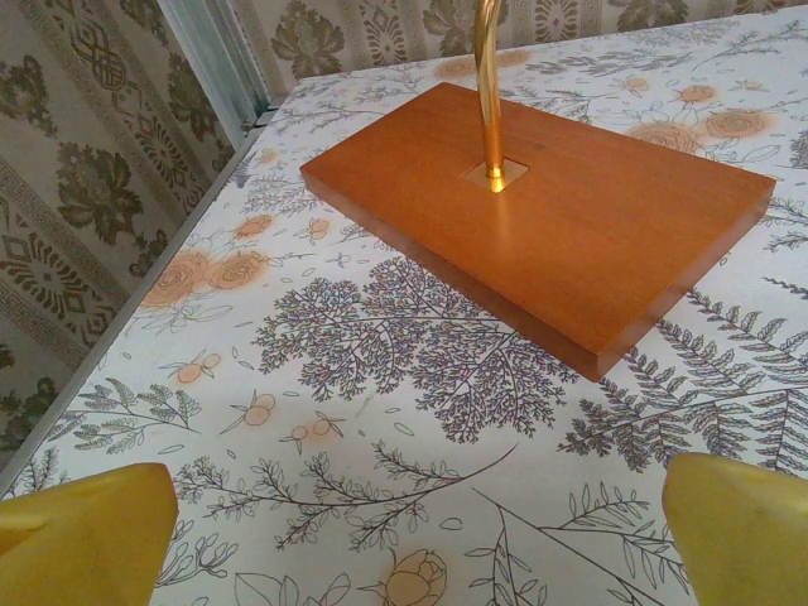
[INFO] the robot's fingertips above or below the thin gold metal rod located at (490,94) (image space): Below.
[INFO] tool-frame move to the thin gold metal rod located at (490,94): 3.4 cm right; 6.1 cm up; 16.5 cm forward.
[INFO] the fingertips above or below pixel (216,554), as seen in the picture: Above.
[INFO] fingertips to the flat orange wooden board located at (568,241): 14.4 cm.
